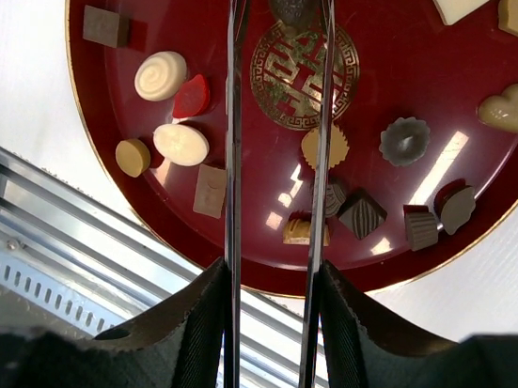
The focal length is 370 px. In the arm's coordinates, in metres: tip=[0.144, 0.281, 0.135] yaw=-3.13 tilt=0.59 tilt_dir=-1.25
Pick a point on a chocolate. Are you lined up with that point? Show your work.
Chocolate: pixel (105, 28)
Going straight down, the gripper lands at: (309, 195)
Error right in the picture: about -0.131 m
Error up in the picture: about 0.108 m
Picture right, in the arm's axes = (cos(yaw), sin(yaw)) = (cos(-3.13), sin(-3.13)) = (-1.000, -0.012)
Picture up, in the arm's axes = (-sin(yaw), cos(yaw)) = (0.012, -1.000)
Move = error right * picture right + error up * picture up = -0.131 * (-1.000, -0.012) + 0.108 * (0.012, -1.000) = (0.132, -0.106) m
New position = tip + move = (0.144, 0.281) + (0.132, -0.106) = (0.276, 0.175) m
Distance to move = sqrt(0.132^2 + (-0.106)^2) = 0.169 m
Lined up (within 0.02 m)? 0.169 >= 0.02, so no
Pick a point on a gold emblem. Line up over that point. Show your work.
Gold emblem: pixel (288, 66)
Going straight down, the gripper lands at: (309, 195)
Error right in the picture: about -0.017 m
Error up in the picture: about 0.085 m
Picture right, in the arm's axes = (cos(yaw), sin(yaw)) = (cos(-3.13), sin(-3.13)) = (-1.000, -0.012)
Picture up, in the arm's axes = (-sin(yaw), cos(yaw)) = (0.012, -1.000)
Move = error right * picture right + error up * picture up = -0.017 * (-1.000, -0.012) + 0.085 * (0.012, -1.000) = (0.018, -0.085) m
New position = tip + move = (0.144, 0.281) + (0.018, -0.085) = (0.162, 0.196) m
Distance to move = sqrt(0.018^2 + (-0.085)^2) = 0.087 m
Lined up already (within 0.02 m)? 0.087 >= 0.02, so no
